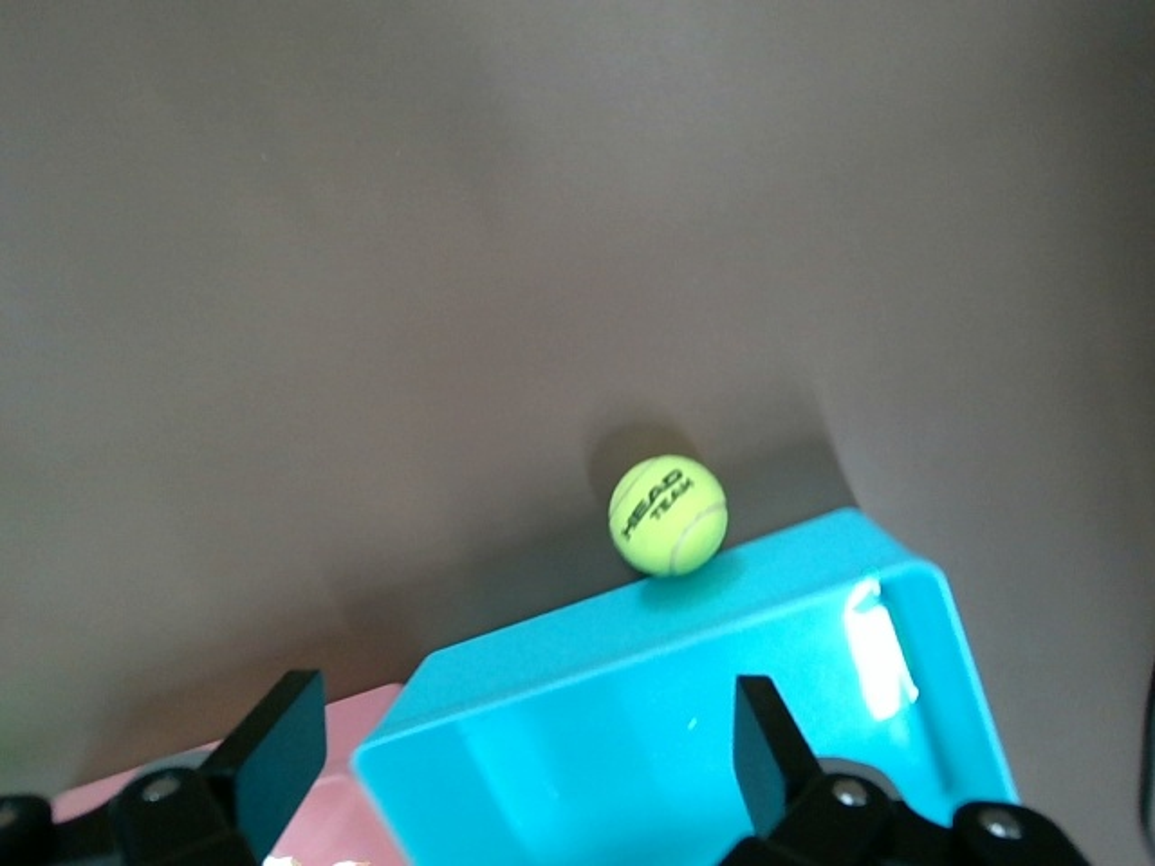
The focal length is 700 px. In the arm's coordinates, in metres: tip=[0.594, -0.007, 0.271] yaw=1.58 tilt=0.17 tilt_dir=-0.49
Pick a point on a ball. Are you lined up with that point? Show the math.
Ball: pixel (668, 515)
Spot straight below the gripper: (595, 417)
Gap right in the image ≈ 0.043 m
Gap up in the image ≈ -0.038 m
Image right, in the arm's axes = (cos(yaw), sin(yaw)) = (cos(1.58), sin(1.58)) = (-0.009, 1.000)
Image up, in the arm's axes = (-sin(yaw), cos(yaw)) = (-1.000, -0.009)
Move = gap right × image right + gap up × image up = 0.043 × (-0.009, 1.000) + (-0.038) × (-1.000, -0.009) = (0.038, 0.043) m
Target = tip + move = (0.594, -0.007) + (0.038, 0.043) = (0.632, 0.036) m
Length of the move = √(0.038² + 0.043²) = 0.057 m
Lined up (within 0.02 m)? 0.057 ≥ 0.02, so no
